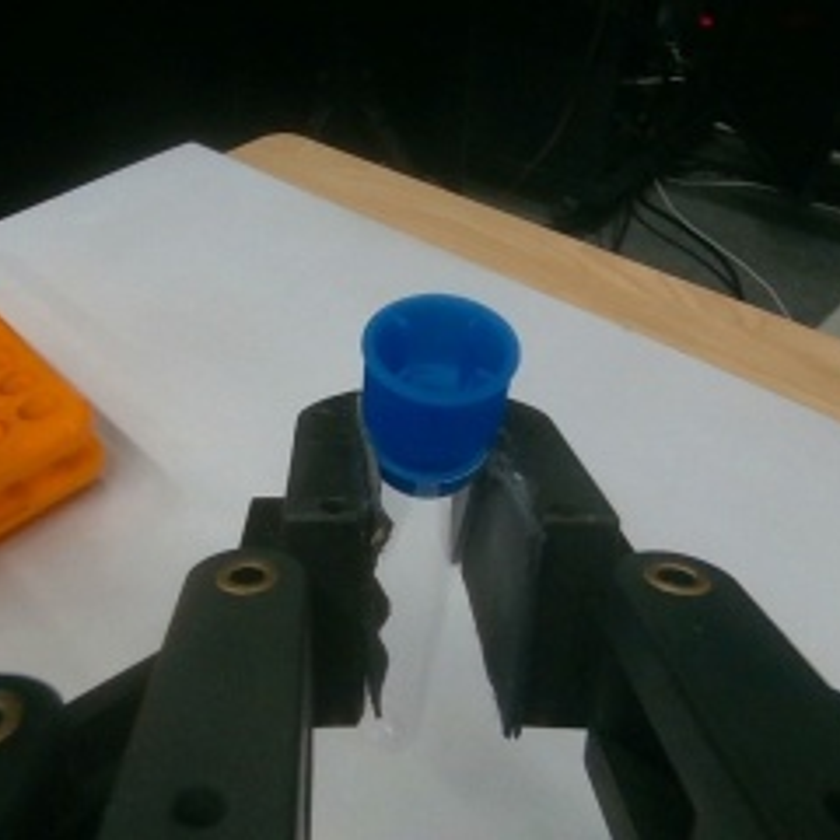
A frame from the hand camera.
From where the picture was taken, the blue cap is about three inches away.
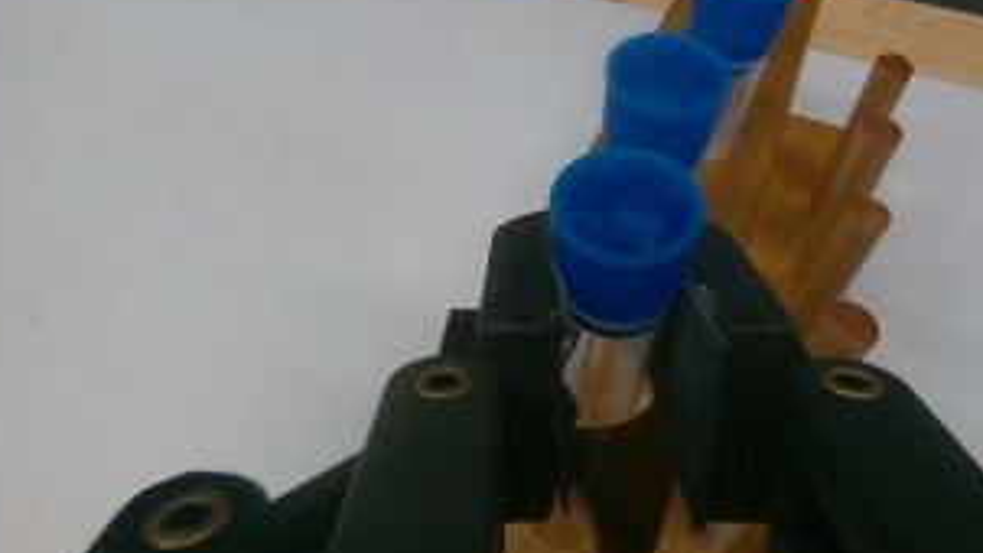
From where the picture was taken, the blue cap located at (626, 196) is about three inches away.
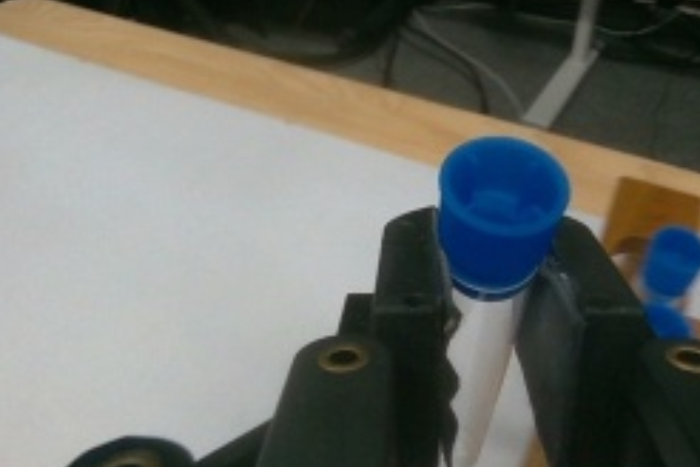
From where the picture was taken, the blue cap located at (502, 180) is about three inches away.
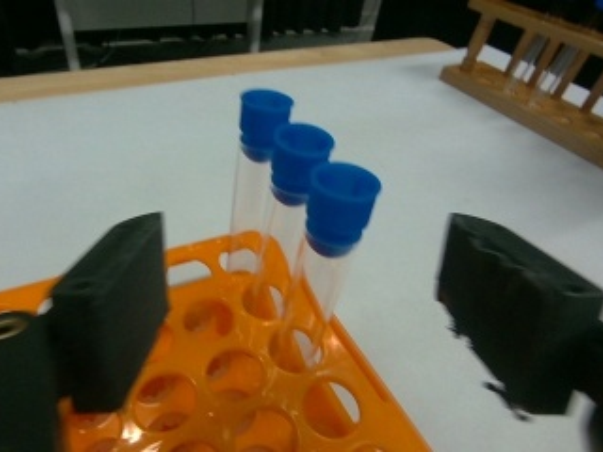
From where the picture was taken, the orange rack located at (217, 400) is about five inches away.
